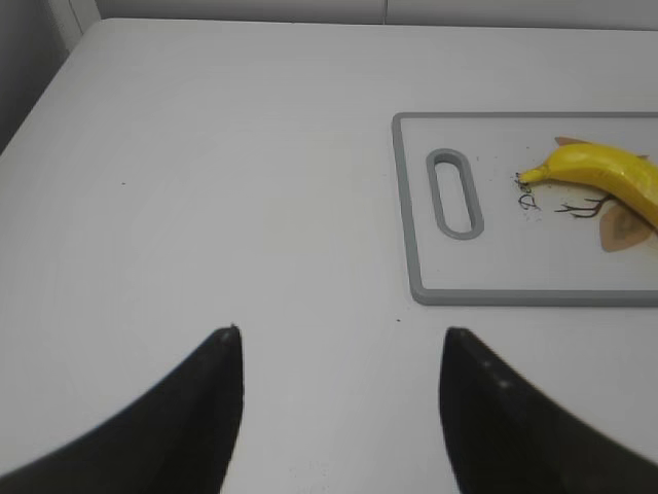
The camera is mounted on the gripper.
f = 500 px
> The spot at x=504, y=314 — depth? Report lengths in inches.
15.2
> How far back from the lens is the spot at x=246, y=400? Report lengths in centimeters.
34.3
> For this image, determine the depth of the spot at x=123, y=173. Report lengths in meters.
0.486
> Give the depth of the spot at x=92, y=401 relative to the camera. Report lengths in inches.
13.5
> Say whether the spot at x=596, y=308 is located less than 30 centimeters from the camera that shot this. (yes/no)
no
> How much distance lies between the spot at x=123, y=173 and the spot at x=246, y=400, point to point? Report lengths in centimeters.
26.3
